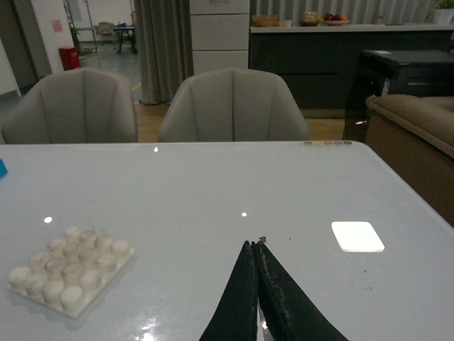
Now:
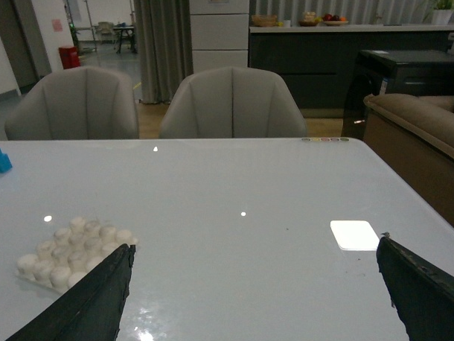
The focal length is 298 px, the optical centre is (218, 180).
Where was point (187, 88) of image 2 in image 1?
[186, 90]
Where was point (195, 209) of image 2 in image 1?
[194, 217]
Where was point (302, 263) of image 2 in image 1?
[305, 275]
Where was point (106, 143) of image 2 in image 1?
[104, 147]
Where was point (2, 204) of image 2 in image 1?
out of view
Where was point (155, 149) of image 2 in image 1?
[155, 152]
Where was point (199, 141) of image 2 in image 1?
[199, 145]
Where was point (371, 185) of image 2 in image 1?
[376, 191]
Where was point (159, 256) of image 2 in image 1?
[157, 268]
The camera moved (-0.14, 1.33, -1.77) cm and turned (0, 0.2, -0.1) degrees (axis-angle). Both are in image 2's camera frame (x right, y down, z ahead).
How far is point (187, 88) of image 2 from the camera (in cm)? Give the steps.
In image 1: (186, 90)
Lens distortion: small
With the camera's turn undone = (186, 90) rotated by (0, -0.2, 0.1) degrees = (185, 90)
Shift in x = 185 - 187 = -2 px, too small to triangulate
Depth by eye ~ 96.7 cm
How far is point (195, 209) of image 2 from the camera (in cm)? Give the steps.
In image 1: (194, 217)
Lens distortion: small
With the camera's turn undone = (194, 217) rotated by (0, -0.2, 0.1) degrees = (193, 217)
Shift in y = 217 - 209 = 8 px, too small to triangulate
Depth by eye ~ 57.8 cm
